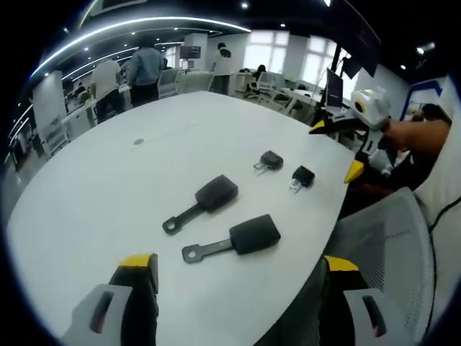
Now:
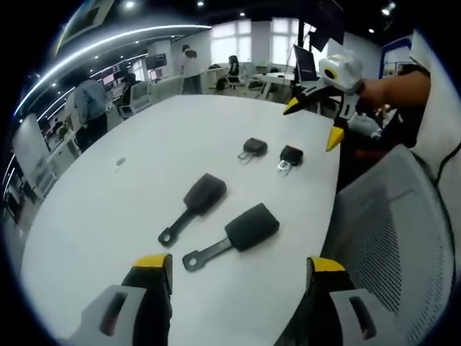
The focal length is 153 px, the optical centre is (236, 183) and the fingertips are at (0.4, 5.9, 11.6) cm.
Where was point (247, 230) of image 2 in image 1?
[250, 236]
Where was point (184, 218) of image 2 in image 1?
[192, 211]
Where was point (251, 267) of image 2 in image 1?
[247, 271]
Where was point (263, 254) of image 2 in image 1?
[260, 261]
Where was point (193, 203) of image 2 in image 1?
[204, 199]
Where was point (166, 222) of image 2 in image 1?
[174, 211]
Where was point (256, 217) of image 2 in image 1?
[261, 226]
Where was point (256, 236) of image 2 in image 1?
[257, 243]
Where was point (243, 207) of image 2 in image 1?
[250, 214]
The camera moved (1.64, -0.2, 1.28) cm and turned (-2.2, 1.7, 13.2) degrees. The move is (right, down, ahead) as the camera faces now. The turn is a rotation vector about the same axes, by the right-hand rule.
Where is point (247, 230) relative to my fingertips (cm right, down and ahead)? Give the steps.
In image 1: (250, 236)
Lens distortion: small
With the camera's turn undone = (250, 236) rotated by (2.2, -1.7, -13.2) degrees = (256, 225)
Disparity in x = 256 - 247 = 9 px, too small to triangulate
Depth by eye ~ 21.2 cm
Right of the camera ~ 1.6 cm
Down from the camera ~ 6.7 cm
Offset = (right, down, depth) - fingertips = (1.6, 6.7, 21.2) - (0.4, 5.9, 11.6) = (1.2, 0.8, 9.6) cm
Between the fingers? no
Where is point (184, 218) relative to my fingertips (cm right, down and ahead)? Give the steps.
In image 1: (192, 211)
Lens distortion: too large to triangulate
Depth by eye ~ 24.8 cm
Right of the camera ~ -9.0 cm
Down from the camera ~ 5.9 cm
Offset = (right, down, depth) - fingertips = (-9.0, 5.9, 24.8) - (0.4, 5.9, 11.6) = (-9.4, 0.0, 13.2) cm
Between the fingers? no
